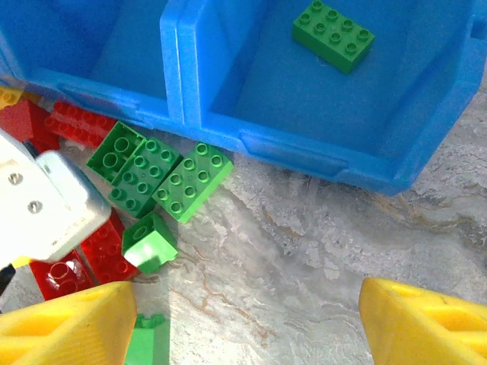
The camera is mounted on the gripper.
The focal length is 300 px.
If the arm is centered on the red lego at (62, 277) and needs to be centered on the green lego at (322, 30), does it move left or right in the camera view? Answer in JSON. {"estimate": "right"}
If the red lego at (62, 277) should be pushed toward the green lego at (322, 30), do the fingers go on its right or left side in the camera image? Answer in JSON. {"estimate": "left"}
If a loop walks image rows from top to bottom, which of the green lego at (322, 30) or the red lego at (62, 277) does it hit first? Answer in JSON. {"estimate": "the green lego"}
